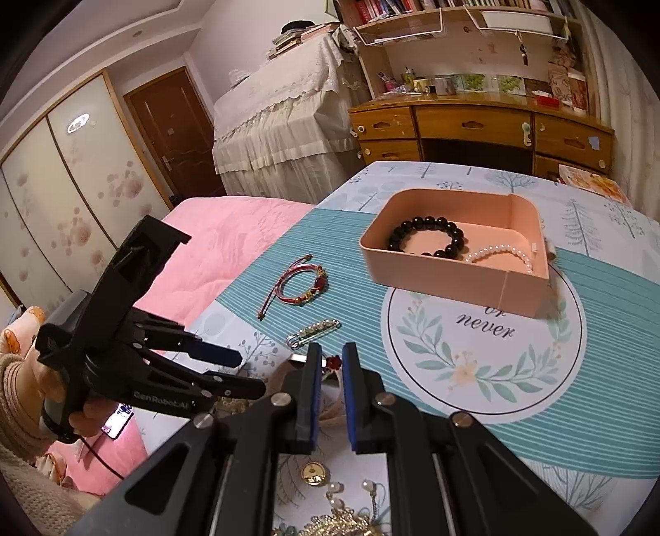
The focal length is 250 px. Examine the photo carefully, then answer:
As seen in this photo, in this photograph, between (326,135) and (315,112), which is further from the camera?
(326,135)

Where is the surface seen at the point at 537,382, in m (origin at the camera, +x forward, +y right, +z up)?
(0.131, 0.154, -0.073)

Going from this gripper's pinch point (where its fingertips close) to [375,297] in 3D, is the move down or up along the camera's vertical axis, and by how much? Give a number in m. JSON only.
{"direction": "up", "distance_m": 0.024}

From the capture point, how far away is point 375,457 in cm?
14.3

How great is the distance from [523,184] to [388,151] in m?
0.887

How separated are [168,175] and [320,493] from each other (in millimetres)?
3401

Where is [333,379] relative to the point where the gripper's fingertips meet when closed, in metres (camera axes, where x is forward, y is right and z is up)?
(0.068, 0.001, -0.041)

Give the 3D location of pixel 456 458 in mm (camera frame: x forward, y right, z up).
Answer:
(52, 35, -49)

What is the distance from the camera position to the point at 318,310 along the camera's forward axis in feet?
0.853

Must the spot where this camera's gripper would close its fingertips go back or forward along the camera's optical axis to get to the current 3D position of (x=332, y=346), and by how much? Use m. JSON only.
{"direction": "forward", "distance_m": 0.093}

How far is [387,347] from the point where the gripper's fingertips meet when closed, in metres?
0.089

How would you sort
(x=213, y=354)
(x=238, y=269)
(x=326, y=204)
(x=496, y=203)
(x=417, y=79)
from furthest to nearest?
(x=417, y=79), (x=238, y=269), (x=326, y=204), (x=496, y=203), (x=213, y=354)

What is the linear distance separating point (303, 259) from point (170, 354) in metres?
0.230

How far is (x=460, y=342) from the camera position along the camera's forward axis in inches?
7.17

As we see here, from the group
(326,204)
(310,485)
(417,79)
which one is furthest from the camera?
(417,79)

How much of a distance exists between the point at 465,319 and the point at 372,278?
0.343 feet

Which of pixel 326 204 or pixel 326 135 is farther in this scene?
pixel 326 135

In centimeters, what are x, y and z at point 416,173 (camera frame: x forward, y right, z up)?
(41.8, 15.8, 20.6)

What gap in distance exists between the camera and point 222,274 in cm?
63.8

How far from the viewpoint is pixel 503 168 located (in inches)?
33.27

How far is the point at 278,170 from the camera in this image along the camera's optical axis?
4.845ft

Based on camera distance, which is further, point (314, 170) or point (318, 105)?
point (314, 170)

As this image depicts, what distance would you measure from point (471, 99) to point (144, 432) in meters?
1.228

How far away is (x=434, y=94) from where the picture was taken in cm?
87.9

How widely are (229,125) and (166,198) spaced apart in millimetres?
1033

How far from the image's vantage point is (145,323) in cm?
16.9

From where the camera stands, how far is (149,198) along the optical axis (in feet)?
6.339
